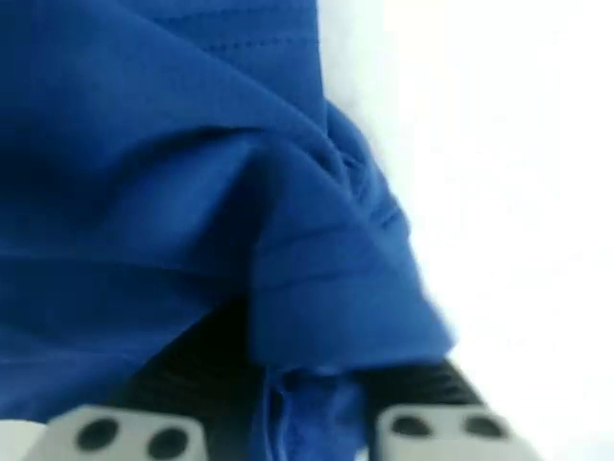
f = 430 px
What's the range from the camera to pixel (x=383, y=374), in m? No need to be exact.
Roughly 0.09 meters.

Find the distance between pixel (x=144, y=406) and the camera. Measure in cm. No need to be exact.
Roughly 8 centimeters.

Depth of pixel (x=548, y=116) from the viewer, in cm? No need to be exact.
Roughly 11 centimeters.

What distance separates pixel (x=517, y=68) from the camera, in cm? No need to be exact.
Roughly 11 centimeters.

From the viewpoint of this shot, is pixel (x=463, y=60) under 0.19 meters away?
Yes.

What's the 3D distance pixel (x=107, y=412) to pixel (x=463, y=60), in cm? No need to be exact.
Roughly 11 centimeters.

